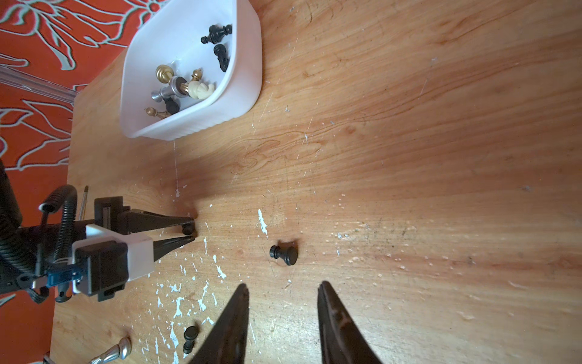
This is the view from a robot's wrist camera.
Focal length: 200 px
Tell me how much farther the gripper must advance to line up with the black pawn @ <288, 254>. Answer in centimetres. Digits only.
8.8
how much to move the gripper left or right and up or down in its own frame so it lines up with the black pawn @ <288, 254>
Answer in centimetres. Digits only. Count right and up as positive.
[0.2, -6.7]
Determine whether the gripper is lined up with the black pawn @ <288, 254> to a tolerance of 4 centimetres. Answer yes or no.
no
